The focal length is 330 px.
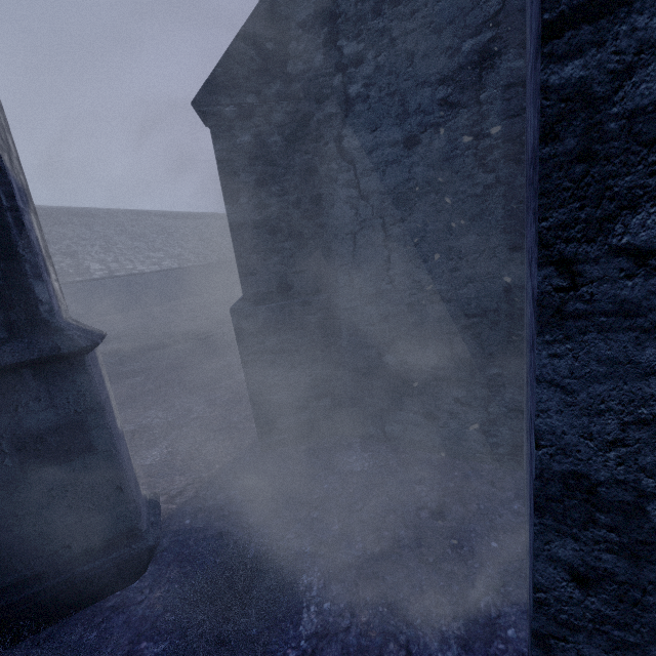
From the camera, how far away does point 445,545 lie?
125 inches

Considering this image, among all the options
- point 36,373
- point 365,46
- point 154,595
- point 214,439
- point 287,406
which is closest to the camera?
point 36,373

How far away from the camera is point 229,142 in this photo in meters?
4.11

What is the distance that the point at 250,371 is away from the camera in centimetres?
476

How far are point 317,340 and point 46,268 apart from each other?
309 centimetres

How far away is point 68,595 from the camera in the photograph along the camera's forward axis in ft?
9.50

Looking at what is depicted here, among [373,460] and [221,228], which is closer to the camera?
[373,460]

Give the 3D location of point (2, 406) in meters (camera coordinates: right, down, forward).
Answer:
(-2.59, 0.62, 2.61)

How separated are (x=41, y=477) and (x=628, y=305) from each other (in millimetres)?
4119

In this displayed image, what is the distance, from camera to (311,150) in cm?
424

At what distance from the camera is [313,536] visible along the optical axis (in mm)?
3457

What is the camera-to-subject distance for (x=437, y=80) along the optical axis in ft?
11.1

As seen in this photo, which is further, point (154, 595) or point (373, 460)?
point (373, 460)

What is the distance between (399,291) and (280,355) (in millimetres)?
1911

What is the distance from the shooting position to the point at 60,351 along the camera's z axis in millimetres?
2686

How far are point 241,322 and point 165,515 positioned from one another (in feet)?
8.40

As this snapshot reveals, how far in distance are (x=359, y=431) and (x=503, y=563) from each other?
245 cm

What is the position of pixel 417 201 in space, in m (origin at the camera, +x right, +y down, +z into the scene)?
(1.04, -1.46, 3.79)

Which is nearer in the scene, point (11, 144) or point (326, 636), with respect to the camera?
point (326, 636)

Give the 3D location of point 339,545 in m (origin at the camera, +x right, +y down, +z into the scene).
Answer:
(0.12, 2.20, 3.31)

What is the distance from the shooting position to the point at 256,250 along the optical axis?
14.5 feet

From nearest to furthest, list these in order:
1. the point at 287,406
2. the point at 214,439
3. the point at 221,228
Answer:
the point at 287,406, the point at 214,439, the point at 221,228

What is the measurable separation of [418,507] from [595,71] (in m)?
3.84
